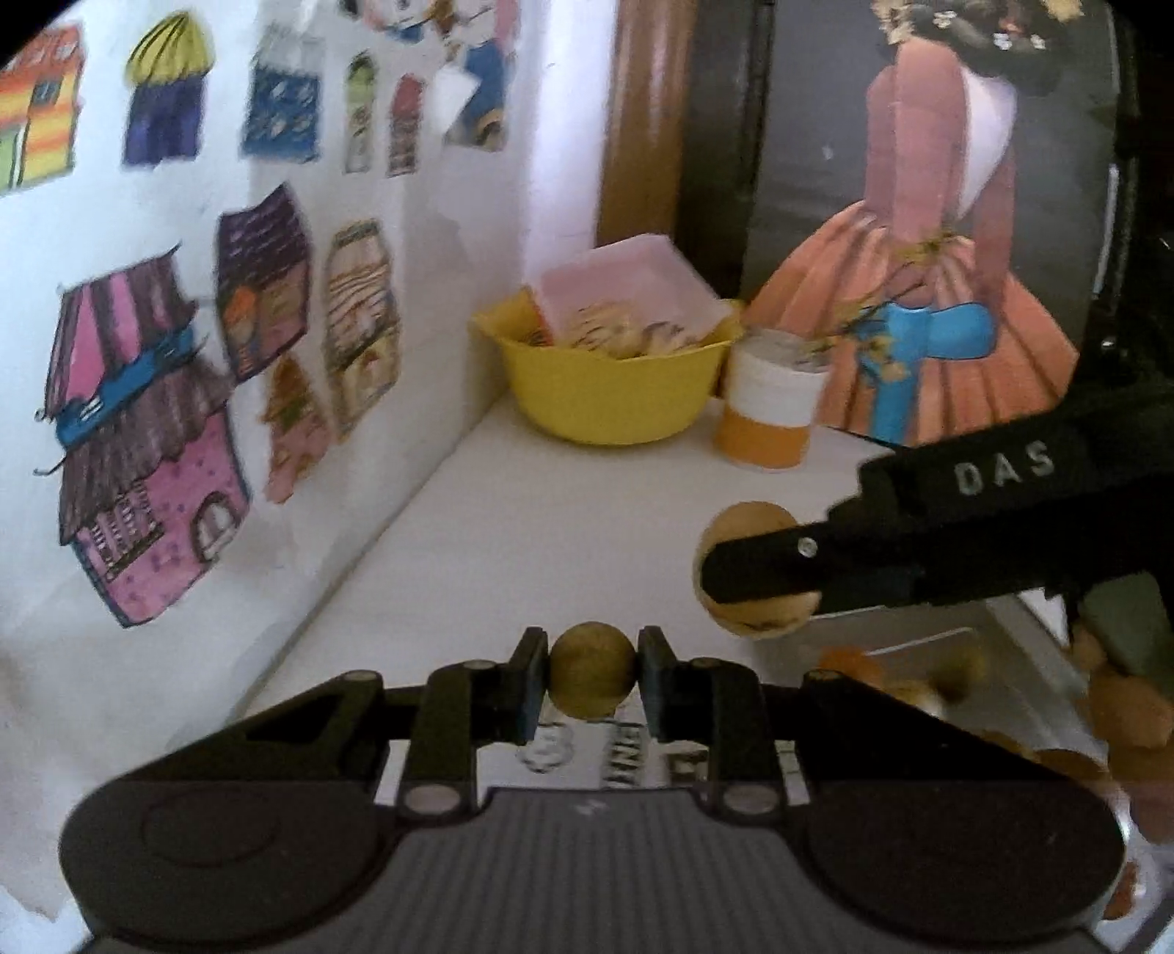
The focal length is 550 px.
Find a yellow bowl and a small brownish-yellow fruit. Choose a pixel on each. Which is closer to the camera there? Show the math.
Yellow bowl: at (580, 395), depth: about 38.1 cm
Small brownish-yellow fruit: at (593, 657), depth: about 13.4 cm
Comparison: 13.4 < 38.1
Answer: small brownish-yellow fruit
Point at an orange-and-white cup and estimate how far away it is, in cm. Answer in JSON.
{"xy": [776, 379], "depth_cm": 38.8}
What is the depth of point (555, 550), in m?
0.324
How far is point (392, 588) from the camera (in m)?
0.279
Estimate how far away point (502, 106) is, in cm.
34.5
